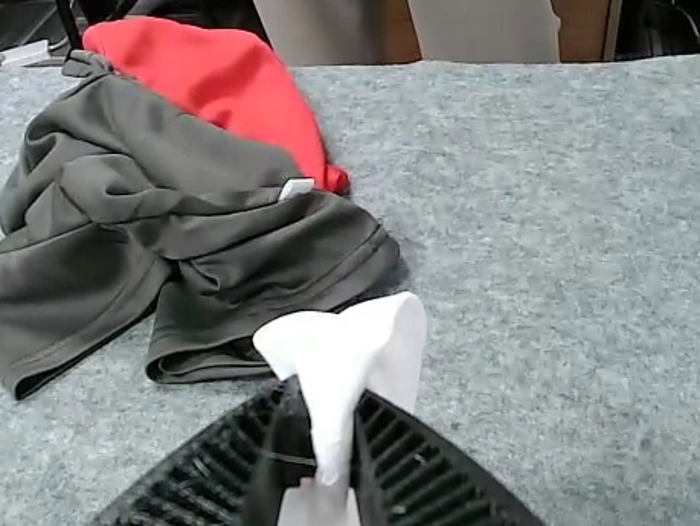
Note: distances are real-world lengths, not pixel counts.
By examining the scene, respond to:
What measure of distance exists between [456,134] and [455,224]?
0.081 m

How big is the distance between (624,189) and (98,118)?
29.4cm

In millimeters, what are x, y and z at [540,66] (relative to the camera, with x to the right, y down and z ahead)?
(129, -133, 474)

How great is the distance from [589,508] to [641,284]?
119 mm

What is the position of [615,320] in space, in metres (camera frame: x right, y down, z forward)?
(0.125, 0.027, 0.328)

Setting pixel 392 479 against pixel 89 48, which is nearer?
pixel 392 479

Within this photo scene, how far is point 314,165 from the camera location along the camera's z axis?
0.400 metres

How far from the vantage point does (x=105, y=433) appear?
32.9cm

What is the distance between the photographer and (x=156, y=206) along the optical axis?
1.033ft

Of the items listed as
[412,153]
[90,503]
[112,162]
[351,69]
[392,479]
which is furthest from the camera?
[351,69]

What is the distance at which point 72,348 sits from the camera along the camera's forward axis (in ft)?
1.191

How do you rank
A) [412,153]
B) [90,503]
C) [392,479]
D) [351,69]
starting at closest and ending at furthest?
1. [392,479]
2. [90,503]
3. [412,153]
4. [351,69]

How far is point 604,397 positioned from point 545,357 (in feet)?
0.102

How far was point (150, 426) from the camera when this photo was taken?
1.078 ft

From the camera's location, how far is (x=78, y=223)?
34.0cm

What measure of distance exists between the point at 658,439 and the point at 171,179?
0.254 m

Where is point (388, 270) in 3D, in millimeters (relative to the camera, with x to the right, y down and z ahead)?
(19, 4, 351)

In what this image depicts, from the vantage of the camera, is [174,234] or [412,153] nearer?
[174,234]

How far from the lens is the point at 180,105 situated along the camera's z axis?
0.425m

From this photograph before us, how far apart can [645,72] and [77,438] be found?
400 millimetres

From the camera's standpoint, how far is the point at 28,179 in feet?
1.268

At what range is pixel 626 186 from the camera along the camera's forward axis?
15.20 inches

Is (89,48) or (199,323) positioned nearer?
(199,323)
